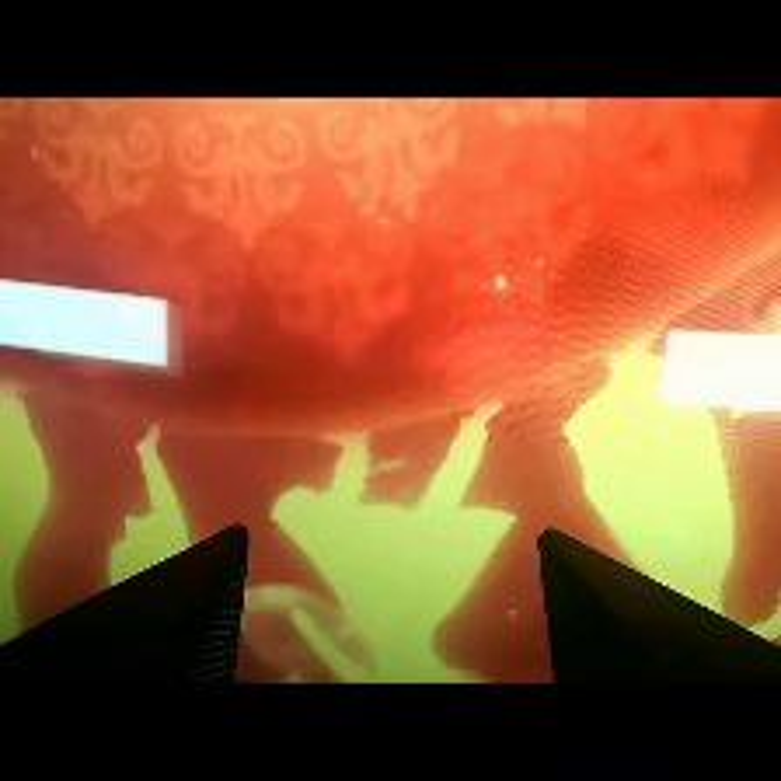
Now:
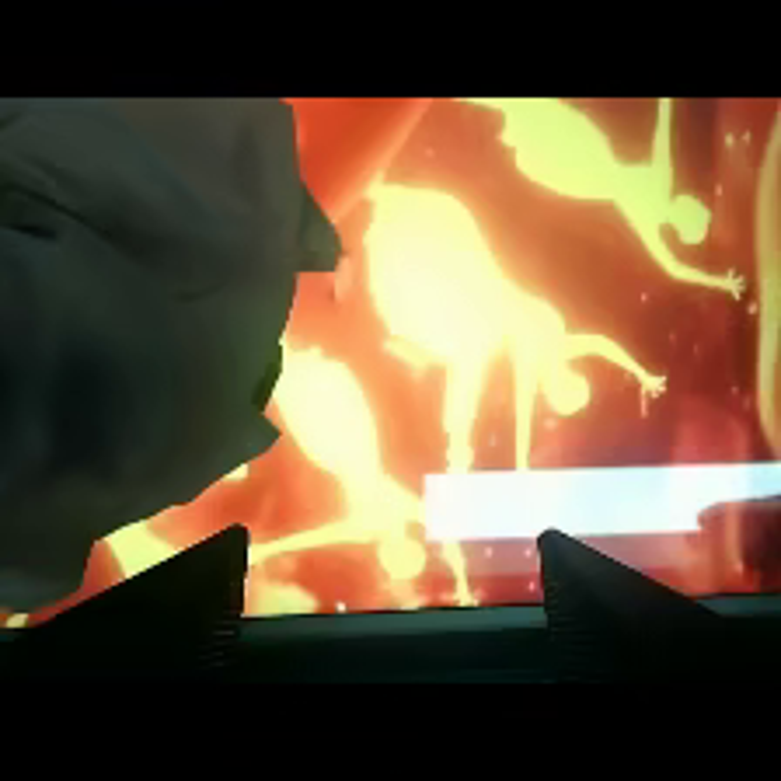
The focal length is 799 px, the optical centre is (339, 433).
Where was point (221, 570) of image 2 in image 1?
on the gripper
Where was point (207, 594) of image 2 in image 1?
on the gripper
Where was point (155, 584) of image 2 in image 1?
on the gripper
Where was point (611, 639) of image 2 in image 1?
on the gripper
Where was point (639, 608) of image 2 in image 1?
on the gripper
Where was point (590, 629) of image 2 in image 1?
on the gripper
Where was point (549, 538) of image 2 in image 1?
on the gripper
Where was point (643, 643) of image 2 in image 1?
on the gripper
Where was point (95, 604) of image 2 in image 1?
on the gripper
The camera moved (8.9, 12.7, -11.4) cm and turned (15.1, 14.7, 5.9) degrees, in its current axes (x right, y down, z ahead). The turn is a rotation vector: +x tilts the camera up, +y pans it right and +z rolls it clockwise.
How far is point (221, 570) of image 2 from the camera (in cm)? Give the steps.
Match in image 1: it moves with the camera, so can't triangulate
Depth by eye ≈ 14.6 cm
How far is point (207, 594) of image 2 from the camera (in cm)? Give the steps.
Match in image 1: it moves with the camera, so can't triangulate
Depth by eye ≈ 13.9 cm
